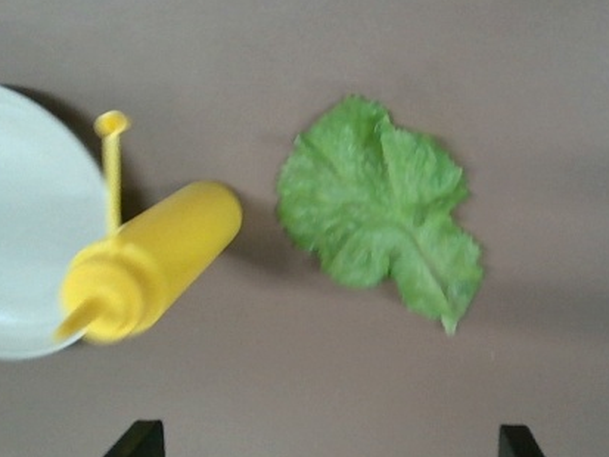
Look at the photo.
Need to know the nearer one: the spot at [36, 239] or the spot at [444, 235]. -> The spot at [444, 235].
Could you estimate how far the spot at [382, 319] is from the camera? -> 404 mm.
How much distance separates the camera from the spot at [214, 400]? -> 451 mm.
Depth reading at the spot at [0, 271]? -> 445 mm.
I want to know how far the spot at [387, 254] is from the camera. -> 371 mm.
Quick one: depth of the spot at [466, 335]? -> 394 mm.
